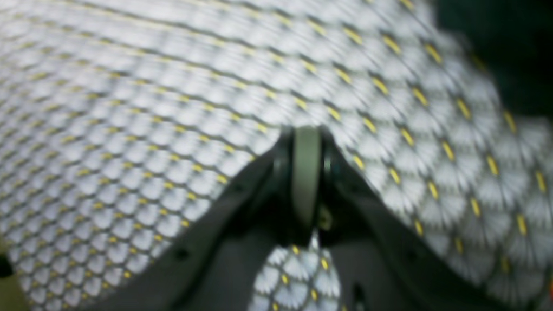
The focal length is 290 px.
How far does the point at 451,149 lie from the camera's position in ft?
0.593

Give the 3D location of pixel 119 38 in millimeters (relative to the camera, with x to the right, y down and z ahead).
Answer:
(-147, -111, 292)

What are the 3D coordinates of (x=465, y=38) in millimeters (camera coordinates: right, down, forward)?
(116, -72, 173)

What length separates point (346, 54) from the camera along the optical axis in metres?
0.206

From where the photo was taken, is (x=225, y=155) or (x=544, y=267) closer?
(x=544, y=267)

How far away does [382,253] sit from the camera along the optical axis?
62 mm

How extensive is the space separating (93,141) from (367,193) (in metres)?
0.325

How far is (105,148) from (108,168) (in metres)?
0.021

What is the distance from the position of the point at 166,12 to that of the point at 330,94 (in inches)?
6.49

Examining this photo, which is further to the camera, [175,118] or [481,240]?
[175,118]

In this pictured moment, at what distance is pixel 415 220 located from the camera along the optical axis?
7.64 inches

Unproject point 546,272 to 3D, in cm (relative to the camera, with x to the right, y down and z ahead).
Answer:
(16.3, 7.0, 16.1)

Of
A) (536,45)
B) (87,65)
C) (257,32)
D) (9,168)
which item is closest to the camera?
(536,45)

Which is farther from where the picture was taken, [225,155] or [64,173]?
[64,173]

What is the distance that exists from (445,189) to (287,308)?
6.14 inches

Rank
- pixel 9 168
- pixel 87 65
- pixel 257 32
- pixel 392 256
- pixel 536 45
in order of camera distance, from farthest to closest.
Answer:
pixel 9 168
pixel 87 65
pixel 257 32
pixel 536 45
pixel 392 256

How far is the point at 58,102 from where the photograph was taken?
33.7cm

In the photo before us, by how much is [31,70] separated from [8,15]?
70 mm

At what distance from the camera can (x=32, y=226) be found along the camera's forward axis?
37.9cm

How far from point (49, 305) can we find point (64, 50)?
30.4cm

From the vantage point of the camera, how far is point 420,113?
0.188 m

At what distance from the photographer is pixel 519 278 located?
16.8cm

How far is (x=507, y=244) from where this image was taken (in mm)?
169
